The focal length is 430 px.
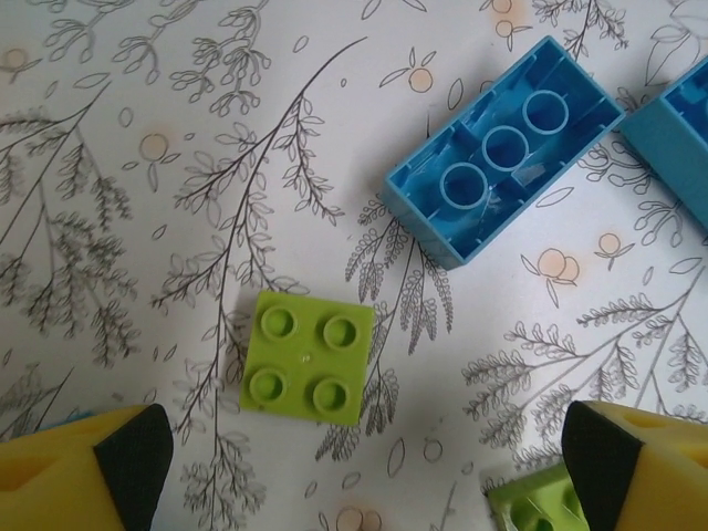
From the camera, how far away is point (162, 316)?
131mm

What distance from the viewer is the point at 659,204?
0.140 m

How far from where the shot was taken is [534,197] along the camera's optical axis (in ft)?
0.375

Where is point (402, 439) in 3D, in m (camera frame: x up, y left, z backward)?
(-0.052, -0.013, -0.129)

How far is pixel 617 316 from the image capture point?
13.5 cm

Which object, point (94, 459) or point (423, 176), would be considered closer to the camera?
point (94, 459)

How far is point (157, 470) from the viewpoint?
89 millimetres

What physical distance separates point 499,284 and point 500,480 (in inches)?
2.33

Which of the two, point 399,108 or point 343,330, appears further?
point 399,108

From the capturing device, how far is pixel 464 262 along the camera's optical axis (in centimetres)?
11.2

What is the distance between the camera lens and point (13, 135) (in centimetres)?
13.6

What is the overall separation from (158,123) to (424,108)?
0.086m

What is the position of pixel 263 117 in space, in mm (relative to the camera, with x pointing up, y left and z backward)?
(48, 30, -139)

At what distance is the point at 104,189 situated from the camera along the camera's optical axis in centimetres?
13.5

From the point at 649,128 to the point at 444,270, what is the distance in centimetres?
7.4

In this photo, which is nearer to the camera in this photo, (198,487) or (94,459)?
(94,459)

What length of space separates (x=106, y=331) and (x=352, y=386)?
7.8 centimetres
